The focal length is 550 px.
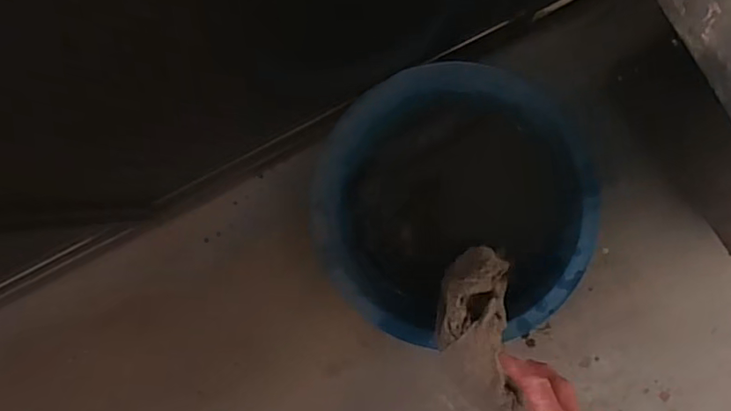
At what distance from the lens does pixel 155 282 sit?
40.88 inches

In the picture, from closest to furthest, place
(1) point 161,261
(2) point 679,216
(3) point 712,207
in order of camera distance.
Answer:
(3) point 712,207 < (2) point 679,216 < (1) point 161,261

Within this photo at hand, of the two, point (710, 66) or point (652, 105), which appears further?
point (652, 105)

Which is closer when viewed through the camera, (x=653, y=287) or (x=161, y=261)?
(x=653, y=287)

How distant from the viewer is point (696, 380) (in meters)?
0.838

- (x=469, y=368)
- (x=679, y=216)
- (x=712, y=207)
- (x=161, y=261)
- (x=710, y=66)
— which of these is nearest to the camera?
(x=710, y=66)

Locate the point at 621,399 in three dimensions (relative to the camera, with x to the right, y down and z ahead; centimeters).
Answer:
(39.4, 29.8, 84.4)

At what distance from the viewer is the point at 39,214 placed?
3.807 feet

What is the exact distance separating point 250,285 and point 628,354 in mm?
640

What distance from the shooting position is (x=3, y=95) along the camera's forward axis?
856mm

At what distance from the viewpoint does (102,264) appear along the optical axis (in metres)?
0.994

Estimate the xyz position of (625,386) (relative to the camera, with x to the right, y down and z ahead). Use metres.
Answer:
(0.402, 0.280, 0.846)

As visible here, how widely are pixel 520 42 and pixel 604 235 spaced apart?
0.319m

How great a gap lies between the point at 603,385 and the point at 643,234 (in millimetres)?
241

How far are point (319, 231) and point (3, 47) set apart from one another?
0.541m

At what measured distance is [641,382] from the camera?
846 millimetres

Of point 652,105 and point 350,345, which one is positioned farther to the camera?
point 350,345

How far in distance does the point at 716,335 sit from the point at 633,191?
0.837ft

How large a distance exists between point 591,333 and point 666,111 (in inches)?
13.80

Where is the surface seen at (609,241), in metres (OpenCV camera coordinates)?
(0.374, 0.055, 0.839)

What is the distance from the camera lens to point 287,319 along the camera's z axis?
987 mm

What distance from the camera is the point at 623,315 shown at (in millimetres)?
847

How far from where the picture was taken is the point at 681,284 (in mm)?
836
